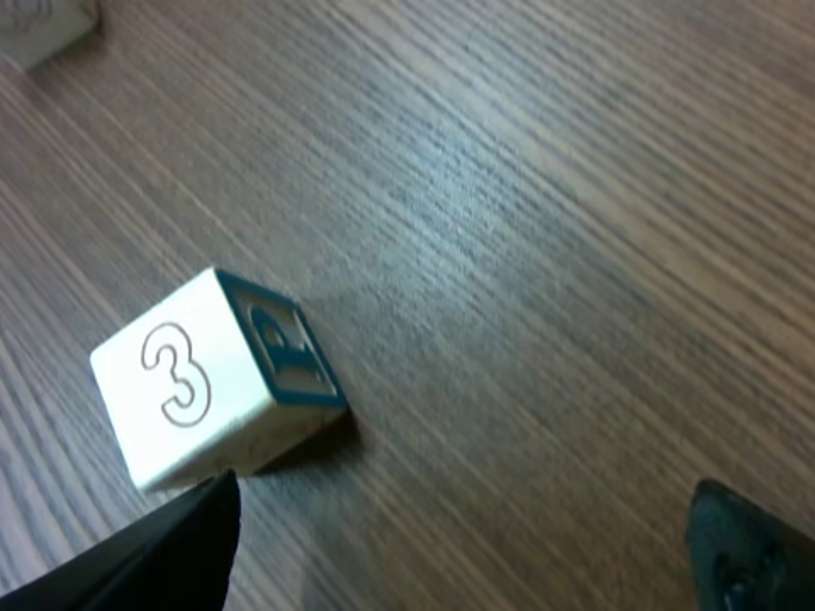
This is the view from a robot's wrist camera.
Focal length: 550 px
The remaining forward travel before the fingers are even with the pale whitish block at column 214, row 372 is 1 centimetre.
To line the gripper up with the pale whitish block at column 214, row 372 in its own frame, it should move 4.3 cm left and 2.1 cm up.
